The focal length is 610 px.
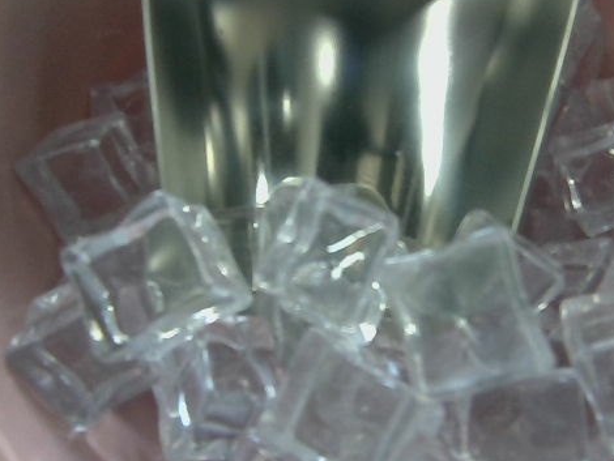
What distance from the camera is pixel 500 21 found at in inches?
6.09

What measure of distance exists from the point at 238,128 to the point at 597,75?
12.0 centimetres

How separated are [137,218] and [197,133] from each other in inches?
1.27

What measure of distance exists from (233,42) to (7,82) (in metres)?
0.059

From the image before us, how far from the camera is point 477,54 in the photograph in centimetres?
15.7

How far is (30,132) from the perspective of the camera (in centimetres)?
16.0

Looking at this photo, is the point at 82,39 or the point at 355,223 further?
the point at 82,39

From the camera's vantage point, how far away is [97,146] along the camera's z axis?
0.162m

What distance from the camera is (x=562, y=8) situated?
153 millimetres

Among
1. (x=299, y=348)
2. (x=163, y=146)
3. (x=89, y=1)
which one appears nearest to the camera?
(x=299, y=348)

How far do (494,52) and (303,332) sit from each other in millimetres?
94

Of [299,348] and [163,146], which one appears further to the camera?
[163,146]

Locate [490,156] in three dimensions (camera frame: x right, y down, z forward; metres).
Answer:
(0.047, -0.019, 0.153)

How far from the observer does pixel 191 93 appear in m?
0.153

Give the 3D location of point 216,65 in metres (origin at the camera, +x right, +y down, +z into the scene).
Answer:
(-0.023, -0.042, 0.156)

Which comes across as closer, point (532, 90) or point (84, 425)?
point (84, 425)

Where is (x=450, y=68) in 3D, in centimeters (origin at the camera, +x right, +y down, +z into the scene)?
(3.8, -4.3, 16.0)

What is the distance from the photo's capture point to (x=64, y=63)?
0.174m

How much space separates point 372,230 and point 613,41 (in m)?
0.119

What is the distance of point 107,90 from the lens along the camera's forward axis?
0.574 ft

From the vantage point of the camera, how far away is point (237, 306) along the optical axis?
0.409 ft

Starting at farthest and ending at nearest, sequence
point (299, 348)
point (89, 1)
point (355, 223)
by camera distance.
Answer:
point (89, 1), point (355, 223), point (299, 348)
